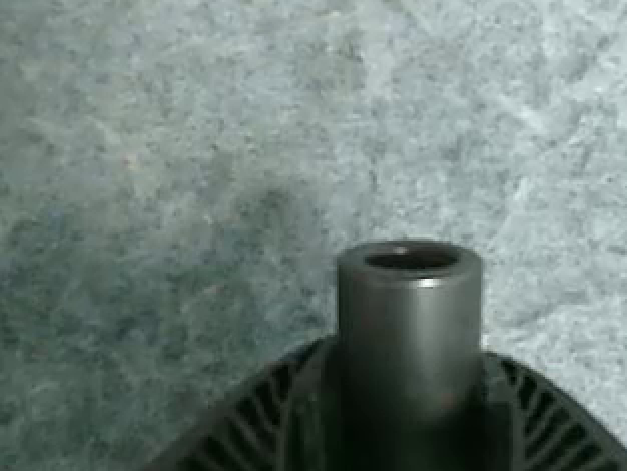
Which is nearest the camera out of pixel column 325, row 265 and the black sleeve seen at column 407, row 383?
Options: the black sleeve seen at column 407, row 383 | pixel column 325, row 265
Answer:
the black sleeve seen at column 407, row 383
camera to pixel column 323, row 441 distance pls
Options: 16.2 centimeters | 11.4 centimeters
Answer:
11.4 centimeters
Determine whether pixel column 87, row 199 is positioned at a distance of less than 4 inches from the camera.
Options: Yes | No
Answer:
No
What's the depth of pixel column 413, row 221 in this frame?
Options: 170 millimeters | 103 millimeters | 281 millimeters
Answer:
170 millimeters
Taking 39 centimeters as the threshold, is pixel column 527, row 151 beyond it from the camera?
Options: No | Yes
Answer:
No
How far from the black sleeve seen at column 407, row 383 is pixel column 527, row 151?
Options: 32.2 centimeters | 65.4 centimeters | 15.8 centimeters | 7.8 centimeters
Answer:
7.8 centimeters
